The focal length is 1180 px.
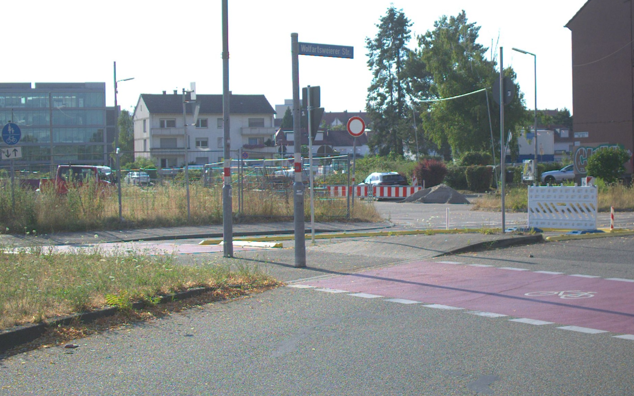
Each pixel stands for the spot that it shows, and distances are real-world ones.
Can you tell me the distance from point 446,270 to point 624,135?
49.4m

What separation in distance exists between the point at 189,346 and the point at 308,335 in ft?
3.85

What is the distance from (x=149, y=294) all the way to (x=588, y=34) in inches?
2234

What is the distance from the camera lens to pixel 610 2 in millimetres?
64483

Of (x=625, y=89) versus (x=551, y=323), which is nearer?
(x=551, y=323)

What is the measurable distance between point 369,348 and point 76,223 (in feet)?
68.1

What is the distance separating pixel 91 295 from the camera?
38.3 feet

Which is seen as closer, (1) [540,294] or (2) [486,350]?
(2) [486,350]

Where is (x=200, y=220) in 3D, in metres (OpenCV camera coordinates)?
(-3.09, 0.59, 31.04)

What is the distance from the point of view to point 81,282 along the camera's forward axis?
1392 centimetres

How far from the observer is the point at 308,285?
15.0 m

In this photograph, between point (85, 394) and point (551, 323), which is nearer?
point (85, 394)

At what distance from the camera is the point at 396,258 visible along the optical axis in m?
19.1

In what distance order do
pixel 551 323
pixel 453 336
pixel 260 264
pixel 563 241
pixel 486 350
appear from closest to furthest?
pixel 486 350 < pixel 453 336 < pixel 551 323 < pixel 260 264 < pixel 563 241

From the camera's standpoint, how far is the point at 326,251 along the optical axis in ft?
68.3

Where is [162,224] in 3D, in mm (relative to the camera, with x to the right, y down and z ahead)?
(-3994, 664, 30335)

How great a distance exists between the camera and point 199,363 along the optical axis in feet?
30.1

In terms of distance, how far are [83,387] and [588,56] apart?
2389 inches

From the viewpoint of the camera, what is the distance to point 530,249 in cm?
2072

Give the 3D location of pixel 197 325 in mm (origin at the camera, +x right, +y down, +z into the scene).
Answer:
(-1150, 1221, 11306)

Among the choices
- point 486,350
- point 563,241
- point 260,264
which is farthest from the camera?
point 563,241

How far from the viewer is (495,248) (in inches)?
823

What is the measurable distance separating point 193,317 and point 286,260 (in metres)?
6.96
